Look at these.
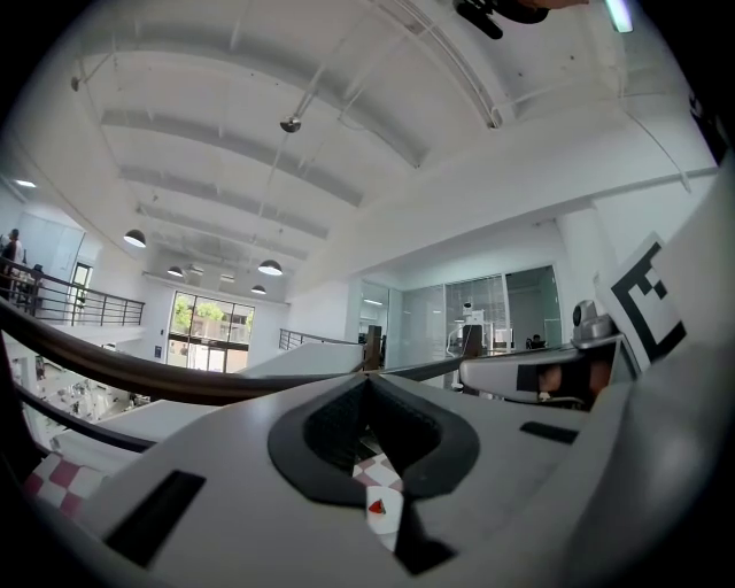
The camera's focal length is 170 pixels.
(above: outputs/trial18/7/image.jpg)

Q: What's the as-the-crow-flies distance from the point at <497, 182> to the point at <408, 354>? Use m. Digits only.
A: 3.97
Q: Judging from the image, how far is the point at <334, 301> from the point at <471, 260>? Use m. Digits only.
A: 3.09
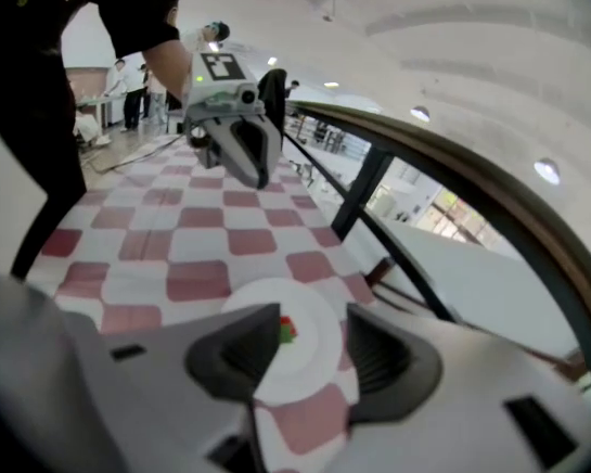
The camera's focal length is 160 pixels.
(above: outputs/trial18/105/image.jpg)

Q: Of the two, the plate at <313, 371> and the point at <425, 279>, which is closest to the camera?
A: plate at <313, 371>
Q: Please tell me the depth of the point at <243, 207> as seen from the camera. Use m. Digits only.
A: 0.38
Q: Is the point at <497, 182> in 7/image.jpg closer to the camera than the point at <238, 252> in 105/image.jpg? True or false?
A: False.
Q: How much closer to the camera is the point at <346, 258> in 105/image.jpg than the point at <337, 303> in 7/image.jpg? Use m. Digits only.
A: 3.59
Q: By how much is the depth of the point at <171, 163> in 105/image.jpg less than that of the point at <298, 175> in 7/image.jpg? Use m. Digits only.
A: 2.26
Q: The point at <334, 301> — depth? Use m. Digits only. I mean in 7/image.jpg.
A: 4.05
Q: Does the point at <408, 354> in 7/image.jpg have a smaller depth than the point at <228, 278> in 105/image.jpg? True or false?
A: False.
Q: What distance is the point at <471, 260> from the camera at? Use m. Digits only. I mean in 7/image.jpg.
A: 3.08
